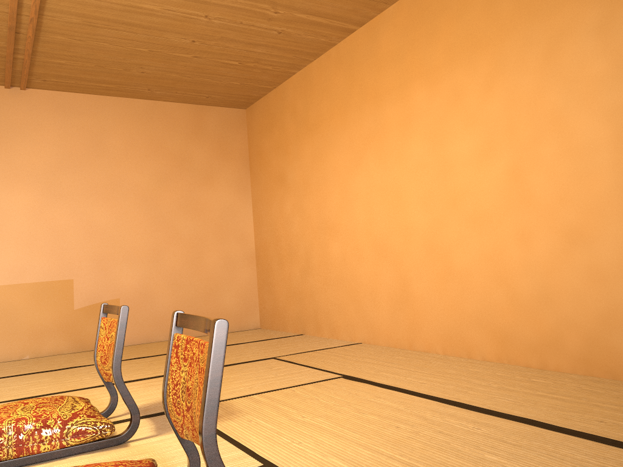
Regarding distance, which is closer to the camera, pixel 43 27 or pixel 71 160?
pixel 43 27

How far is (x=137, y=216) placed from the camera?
547cm

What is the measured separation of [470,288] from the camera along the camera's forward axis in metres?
3.37

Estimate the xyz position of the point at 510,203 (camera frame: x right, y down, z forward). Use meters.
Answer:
(1.14, -0.23, 3.10)

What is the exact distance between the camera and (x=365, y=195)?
428cm

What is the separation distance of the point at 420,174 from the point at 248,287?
2.89 meters

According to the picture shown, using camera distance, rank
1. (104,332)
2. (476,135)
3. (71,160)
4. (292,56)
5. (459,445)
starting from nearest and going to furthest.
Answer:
1. (459,445)
2. (104,332)
3. (476,135)
4. (292,56)
5. (71,160)

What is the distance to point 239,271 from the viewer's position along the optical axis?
5.99 meters

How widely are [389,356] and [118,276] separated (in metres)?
2.98

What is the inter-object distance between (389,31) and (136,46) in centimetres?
200

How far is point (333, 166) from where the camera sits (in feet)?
15.3

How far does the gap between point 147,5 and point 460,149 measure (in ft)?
7.60

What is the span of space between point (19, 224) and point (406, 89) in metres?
3.63

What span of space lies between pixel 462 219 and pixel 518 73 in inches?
35.9

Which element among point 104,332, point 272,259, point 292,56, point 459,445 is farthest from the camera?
point 272,259

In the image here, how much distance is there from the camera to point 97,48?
14.1 ft

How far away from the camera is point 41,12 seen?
3.66 meters

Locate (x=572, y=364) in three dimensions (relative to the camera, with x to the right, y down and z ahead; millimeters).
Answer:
(1355, 624, 2797)

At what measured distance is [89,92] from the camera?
5275 mm

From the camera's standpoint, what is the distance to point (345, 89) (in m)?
4.45

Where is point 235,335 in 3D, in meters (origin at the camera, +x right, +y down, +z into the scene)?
(-0.79, 0.94, 5.57)

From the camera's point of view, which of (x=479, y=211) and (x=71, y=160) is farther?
(x=71, y=160)

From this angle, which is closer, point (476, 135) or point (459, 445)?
point (459, 445)
